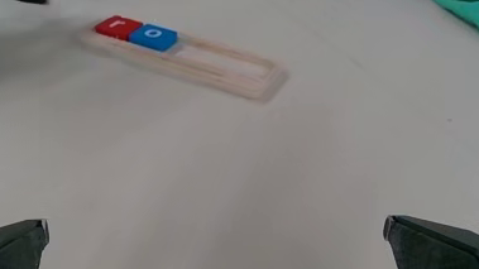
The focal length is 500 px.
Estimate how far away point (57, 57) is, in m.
0.408
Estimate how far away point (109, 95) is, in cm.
36.7
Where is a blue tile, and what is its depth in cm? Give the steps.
Location: (158, 38)
Edges: (134, 32), (174, 43)
Size in pixels = √((174 − 134)² + (43 − 32)²) = 41 px
True size ≈ 3.7 cm
Distance = focal length × true size ÷ size in pixels = 500 × 3.7 ÷ 41 = 45.1 cm
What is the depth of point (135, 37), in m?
0.424
